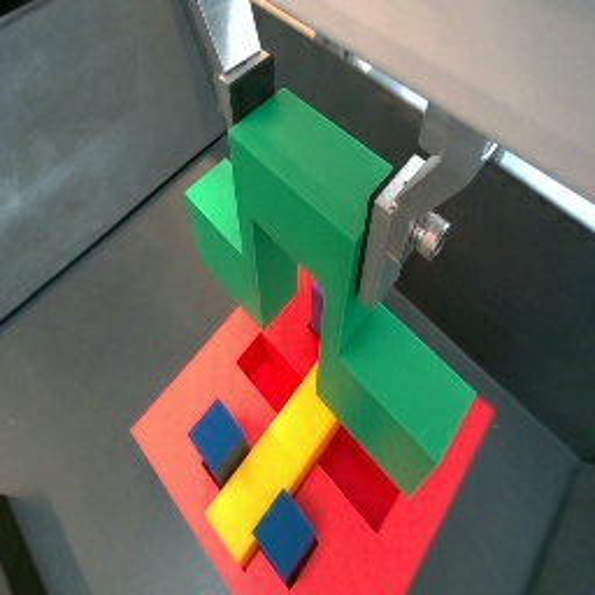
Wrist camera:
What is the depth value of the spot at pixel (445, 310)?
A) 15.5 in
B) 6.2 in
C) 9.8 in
A
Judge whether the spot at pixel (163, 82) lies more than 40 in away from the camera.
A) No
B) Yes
A
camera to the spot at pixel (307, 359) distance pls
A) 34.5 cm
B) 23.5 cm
A
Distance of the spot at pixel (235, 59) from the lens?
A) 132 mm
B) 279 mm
A
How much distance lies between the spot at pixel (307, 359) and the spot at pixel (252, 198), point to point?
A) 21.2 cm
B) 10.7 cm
A
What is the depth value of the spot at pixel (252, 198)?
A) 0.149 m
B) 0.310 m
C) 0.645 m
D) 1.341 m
A
